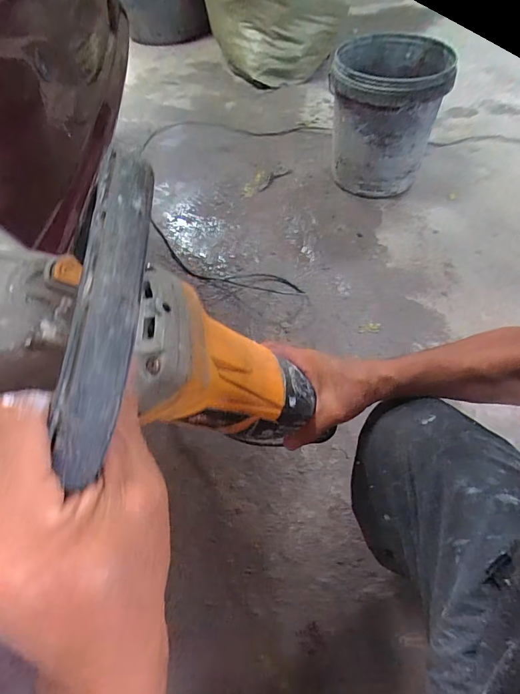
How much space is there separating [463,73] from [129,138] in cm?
116.7

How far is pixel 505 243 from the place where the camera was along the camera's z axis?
1.032 metres

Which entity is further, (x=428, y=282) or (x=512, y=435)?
(x=428, y=282)

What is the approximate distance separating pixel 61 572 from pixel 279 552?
0.614 m

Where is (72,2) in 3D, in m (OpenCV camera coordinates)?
(-0.332, -0.610, 0.715)

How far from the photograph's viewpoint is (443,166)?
4.172 ft

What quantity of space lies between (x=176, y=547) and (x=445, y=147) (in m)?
1.393

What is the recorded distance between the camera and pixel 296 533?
2.260 feet

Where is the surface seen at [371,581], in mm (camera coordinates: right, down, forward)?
(177, 372, 640)

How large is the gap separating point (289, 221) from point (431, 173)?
0.497 metres

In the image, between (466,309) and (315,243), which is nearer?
(466,309)

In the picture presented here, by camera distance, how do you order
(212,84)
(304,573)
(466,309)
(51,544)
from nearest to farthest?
(51,544) < (304,573) < (466,309) < (212,84)

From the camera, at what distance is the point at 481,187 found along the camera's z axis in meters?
1.185

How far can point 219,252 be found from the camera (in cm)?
106.9

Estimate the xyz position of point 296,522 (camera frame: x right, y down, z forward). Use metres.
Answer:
(0.063, 0.305, 0.699)

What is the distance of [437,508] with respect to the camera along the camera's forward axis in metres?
0.383

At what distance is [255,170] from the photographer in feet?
4.200

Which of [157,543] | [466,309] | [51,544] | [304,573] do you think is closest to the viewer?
[51,544]

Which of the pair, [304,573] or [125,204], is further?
[304,573]

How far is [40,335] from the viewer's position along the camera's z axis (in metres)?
0.193

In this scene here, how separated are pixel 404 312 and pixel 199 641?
748mm

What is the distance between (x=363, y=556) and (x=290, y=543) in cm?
12.0

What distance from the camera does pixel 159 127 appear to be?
4.682 feet
